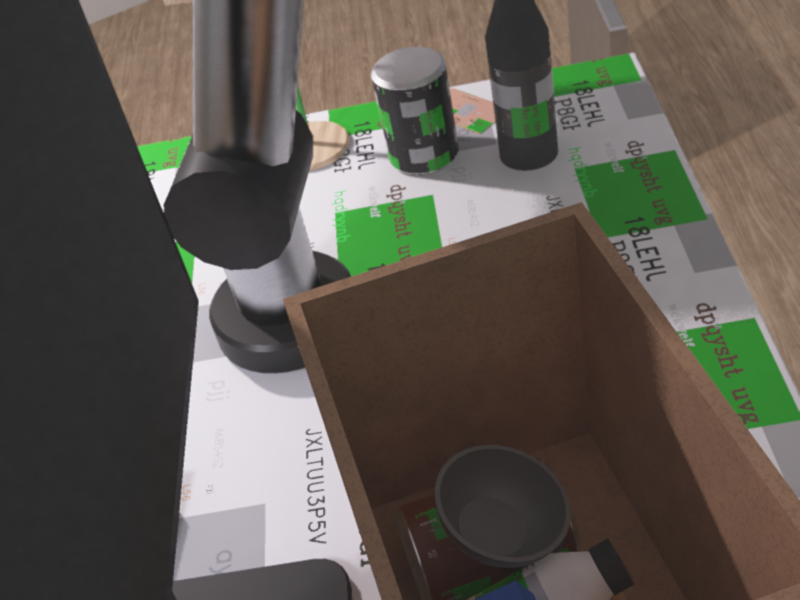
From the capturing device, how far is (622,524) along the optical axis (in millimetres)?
769

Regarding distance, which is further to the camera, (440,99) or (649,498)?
(440,99)

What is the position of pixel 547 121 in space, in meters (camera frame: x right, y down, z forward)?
(0.144, -0.174, 1.058)

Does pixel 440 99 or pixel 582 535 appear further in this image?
pixel 440 99

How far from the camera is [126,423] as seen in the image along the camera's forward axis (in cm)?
59.4

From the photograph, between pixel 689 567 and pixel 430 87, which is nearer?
pixel 689 567

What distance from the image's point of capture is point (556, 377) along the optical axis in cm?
78.1

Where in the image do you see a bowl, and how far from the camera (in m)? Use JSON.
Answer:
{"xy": [501, 506], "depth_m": 0.679}

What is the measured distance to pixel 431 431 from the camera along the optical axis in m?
0.779

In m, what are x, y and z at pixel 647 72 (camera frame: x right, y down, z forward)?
(0.551, -0.506, 2.416)

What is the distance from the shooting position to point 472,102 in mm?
1193

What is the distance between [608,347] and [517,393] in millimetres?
96

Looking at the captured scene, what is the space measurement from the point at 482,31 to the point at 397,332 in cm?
208.0

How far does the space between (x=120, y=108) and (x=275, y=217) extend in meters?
0.171

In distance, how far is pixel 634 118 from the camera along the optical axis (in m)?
1.124

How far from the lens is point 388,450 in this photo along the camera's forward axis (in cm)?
77.9

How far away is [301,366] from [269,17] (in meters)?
0.318

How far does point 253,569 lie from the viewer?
785 millimetres
